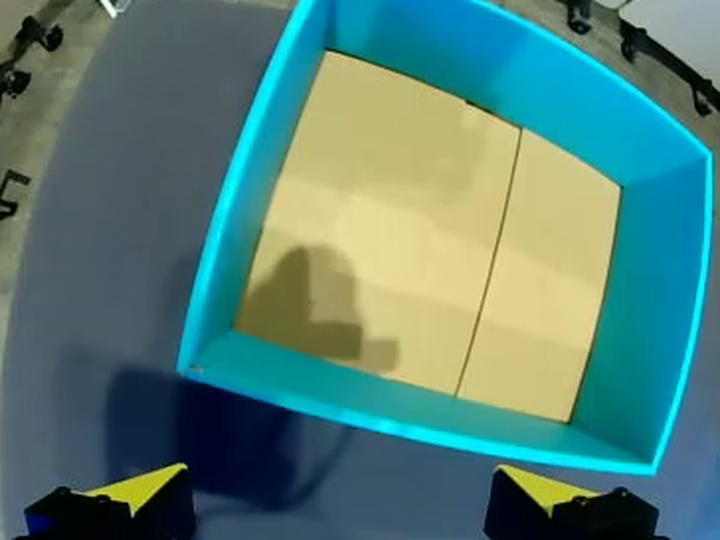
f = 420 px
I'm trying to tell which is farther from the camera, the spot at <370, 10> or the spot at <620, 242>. spot at <620, 242>
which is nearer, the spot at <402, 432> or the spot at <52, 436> spot at <402, 432>
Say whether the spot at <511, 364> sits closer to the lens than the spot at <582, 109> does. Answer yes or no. no
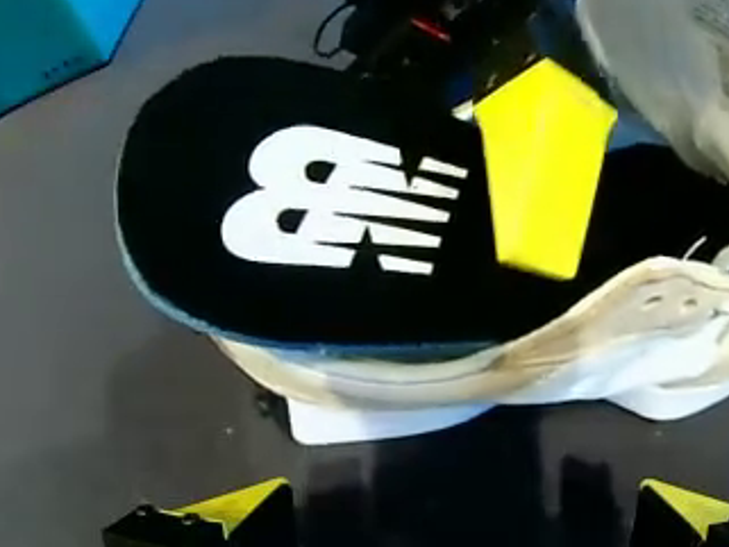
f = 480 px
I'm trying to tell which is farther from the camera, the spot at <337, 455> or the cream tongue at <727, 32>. spot at <337, 455>
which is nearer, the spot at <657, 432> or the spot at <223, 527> spot at <223, 527>
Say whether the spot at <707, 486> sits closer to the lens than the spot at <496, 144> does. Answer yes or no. no
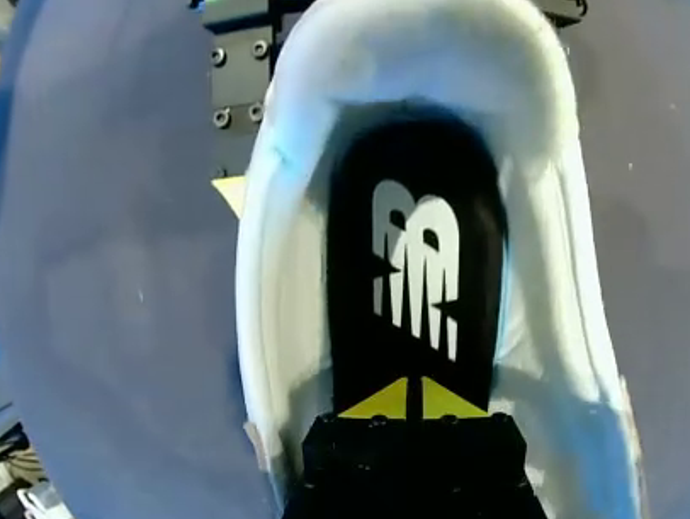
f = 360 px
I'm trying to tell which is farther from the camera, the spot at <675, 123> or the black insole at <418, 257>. spot at <675, 123>
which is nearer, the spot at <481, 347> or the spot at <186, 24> spot at <481, 347>
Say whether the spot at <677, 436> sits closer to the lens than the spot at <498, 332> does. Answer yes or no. no
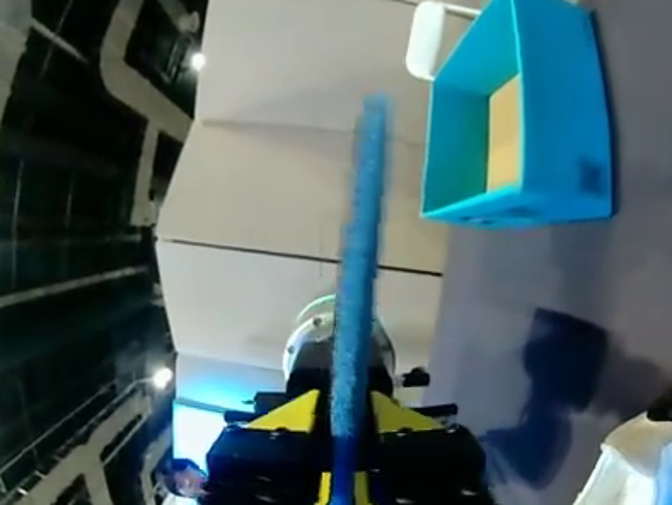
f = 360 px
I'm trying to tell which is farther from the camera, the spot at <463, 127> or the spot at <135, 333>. spot at <135, 333>
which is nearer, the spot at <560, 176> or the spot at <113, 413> spot at <560, 176>
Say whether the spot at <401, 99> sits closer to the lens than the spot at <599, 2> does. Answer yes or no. no
